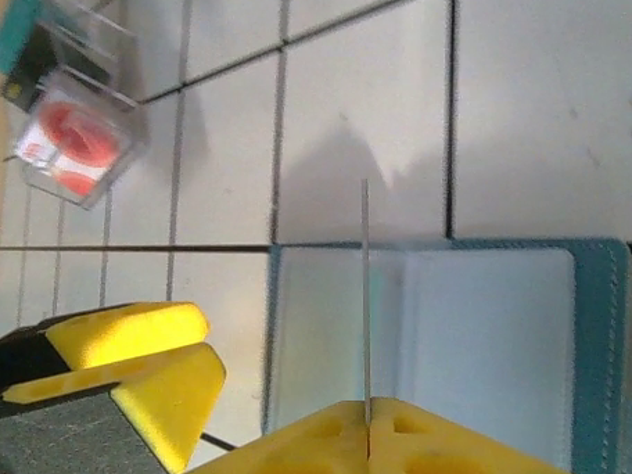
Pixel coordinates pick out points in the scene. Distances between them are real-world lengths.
**What distance is there between pixel 39,237 and pixel 488,135?**
Looks like 472 mm.

**How far is it from pixel 433,31 over to pixel 83,449?**
Just about 180 mm.

**How far off is pixel 158,88 from whoever took this picture?**
Looks like 368 mm.

**Relative to the camera, is pixel 452,434 farther off than pixel 488,135?**
no

**How far from the camera would you say pixel 39,237 is?**
530 mm from the camera.

**Pixel 132,158 is less than 150 mm from camera, true?**
no

**How much distance lies between pixel 132,158 and pixel 452,434, point to point?**
Around 349 mm, point to point.

